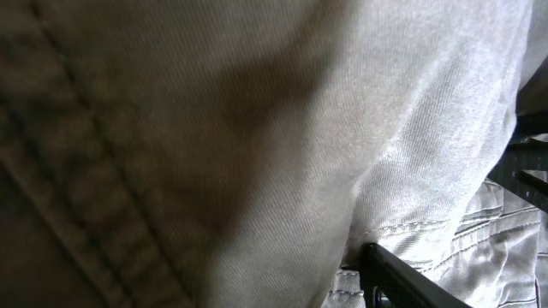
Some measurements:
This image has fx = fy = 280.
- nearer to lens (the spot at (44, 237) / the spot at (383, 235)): spot at (44, 237)
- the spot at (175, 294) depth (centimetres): 6.7
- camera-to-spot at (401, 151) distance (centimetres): 9.3
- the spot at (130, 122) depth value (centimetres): 6.0
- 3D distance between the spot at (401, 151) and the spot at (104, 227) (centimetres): 8.8
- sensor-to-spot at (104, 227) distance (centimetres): 6.2
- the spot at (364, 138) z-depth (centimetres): 7.7
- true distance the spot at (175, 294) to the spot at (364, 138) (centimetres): 6.3
